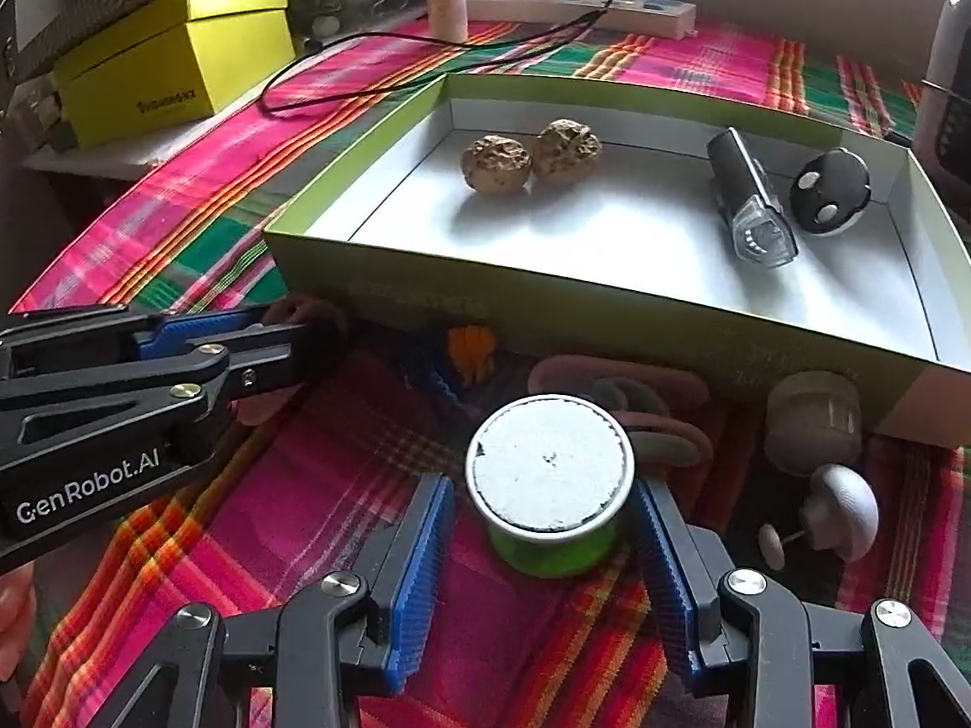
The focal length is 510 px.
After the wrist spins the camera half a turn around its viewing axis, where would the green white-lidded jar at (551, 466) be relative to the round black two-button disc at (831, 190): left or right? right
Suppose the round black two-button disc at (831, 190) gets nudged to the right in the picture; would it end up more centred? no
Cropping away the lower part of the picture bit by bit, which of the green white-lidded jar at (551, 466) or the round black two-button disc at (831, 190) is the last to remain? the round black two-button disc
